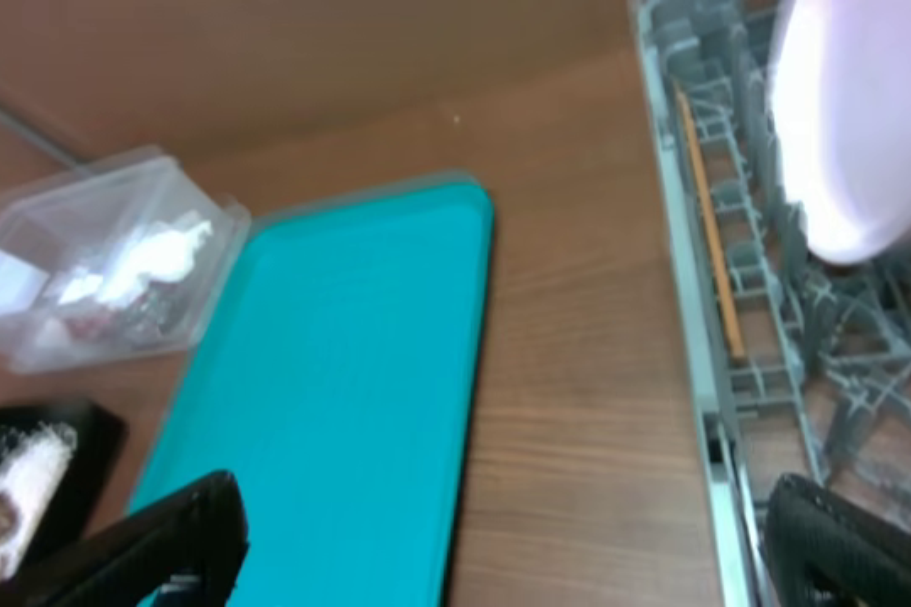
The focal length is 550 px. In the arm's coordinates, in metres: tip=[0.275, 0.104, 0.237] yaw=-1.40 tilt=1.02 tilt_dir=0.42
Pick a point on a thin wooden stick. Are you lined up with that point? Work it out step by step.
Thin wooden stick: at (712, 235)
Going straight down, the gripper lands at: (672, 591)
Gap right in the picture ≈ 0.058 m
Gap up in the picture ≈ 0.206 m
Picture right, in the arm's axes = (cos(yaw), sin(yaw)) = (cos(-1.40), sin(-1.40)) = (0.170, -0.985)
Picture up, in the arm's axes = (-sin(yaw), cos(yaw)) = (0.985, 0.170)
Move = gap right * picture right + gap up * picture up = 0.058 * (0.170, -0.985) + 0.206 * (0.985, 0.170) = (0.213, -0.022) m
Target = tip + move = (0.275, 0.104) + (0.213, -0.022) = (0.488, 0.082) m
Distance to move = sqrt(0.213^2 + (-0.022)^2) = 0.214 m
Lined up (within 0.02 m)? 0.214 >= 0.02, so no
